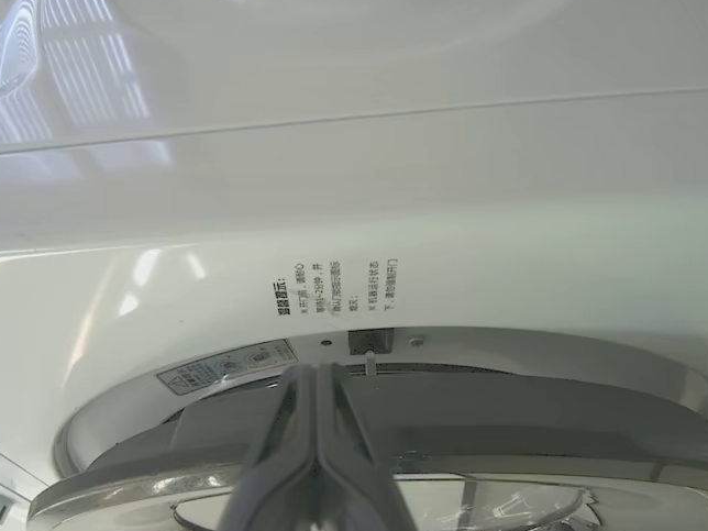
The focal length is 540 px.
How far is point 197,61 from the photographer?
0.773ft

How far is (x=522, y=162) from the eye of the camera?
188 mm

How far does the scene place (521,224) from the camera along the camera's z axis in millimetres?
178

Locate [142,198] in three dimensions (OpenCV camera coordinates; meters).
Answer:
(-0.076, -0.024, 0.190)

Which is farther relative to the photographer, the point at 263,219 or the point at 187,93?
the point at 187,93

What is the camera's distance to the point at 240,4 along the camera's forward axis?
260mm

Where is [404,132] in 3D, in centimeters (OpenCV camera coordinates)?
(1.7, -4.8, 20.0)

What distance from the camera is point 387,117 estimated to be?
0.676 feet

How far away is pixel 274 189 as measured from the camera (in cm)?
18.8

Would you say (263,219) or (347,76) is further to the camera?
(347,76)

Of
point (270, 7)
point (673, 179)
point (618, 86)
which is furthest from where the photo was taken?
point (270, 7)

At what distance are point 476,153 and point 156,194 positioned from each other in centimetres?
11.2

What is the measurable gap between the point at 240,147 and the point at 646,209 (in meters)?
0.137

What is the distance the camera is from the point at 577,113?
0.655 feet

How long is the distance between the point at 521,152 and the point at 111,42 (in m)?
0.191

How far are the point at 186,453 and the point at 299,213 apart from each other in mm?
104

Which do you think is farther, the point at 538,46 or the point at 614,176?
the point at 538,46

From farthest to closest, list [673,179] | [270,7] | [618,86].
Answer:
[270,7], [618,86], [673,179]

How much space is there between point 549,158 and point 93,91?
0.185m

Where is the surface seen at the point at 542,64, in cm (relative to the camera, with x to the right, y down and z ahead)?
(7.1, -7.6, 21.7)

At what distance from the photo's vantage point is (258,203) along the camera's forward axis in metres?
0.184

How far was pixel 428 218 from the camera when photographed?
17.6 cm

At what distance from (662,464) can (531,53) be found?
0.520 ft
